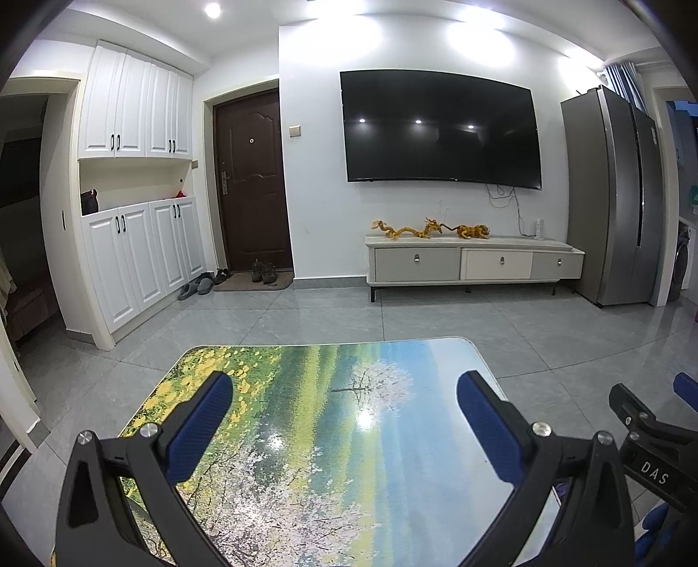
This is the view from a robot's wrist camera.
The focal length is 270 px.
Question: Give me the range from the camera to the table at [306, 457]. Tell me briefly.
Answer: Depth: 10.7 in.

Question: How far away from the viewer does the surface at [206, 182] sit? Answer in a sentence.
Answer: The camera is 91.2 in from the surface at [206, 182].

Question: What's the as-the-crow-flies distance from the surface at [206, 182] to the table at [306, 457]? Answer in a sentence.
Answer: It's about 110.4 in.

